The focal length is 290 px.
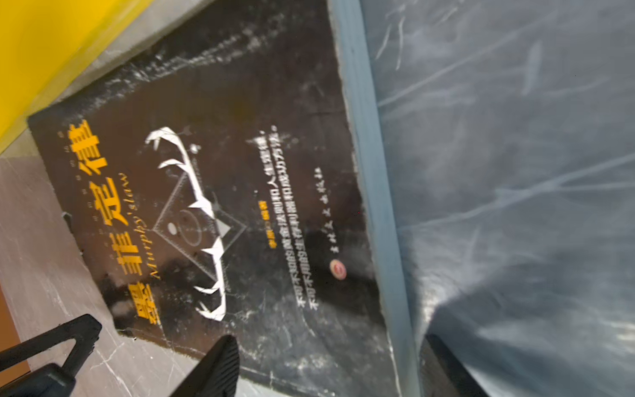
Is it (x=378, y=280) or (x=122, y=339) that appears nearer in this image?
(x=378, y=280)

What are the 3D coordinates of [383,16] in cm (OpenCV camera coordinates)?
(2.0, -5.1, 8.4)

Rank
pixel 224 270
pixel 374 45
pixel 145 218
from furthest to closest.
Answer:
pixel 145 218 > pixel 224 270 > pixel 374 45

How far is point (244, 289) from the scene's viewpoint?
128 mm

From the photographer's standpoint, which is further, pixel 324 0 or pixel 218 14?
pixel 218 14

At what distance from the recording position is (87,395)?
37.8cm

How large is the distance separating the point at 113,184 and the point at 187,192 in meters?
0.065

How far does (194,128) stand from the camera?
0.119 m

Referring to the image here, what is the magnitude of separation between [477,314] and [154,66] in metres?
0.148

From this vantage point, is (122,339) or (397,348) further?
(122,339)

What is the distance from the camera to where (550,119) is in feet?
0.222

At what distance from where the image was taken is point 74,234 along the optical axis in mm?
200

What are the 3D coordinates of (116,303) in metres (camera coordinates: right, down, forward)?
(-0.139, 0.067, 0.208)

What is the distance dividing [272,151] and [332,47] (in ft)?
0.122

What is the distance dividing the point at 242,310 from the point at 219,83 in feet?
0.297

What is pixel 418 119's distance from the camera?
85mm

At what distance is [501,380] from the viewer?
90 millimetres

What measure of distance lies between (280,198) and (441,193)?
0.175 feet

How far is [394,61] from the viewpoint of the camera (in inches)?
3.36

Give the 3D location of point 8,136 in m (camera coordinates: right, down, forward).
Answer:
(-0.306, -0.059, 0.294)

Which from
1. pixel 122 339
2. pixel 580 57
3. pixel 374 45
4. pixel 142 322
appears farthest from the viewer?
pixel 122 339

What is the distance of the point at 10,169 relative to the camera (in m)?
0.339

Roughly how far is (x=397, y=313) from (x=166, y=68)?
123mm
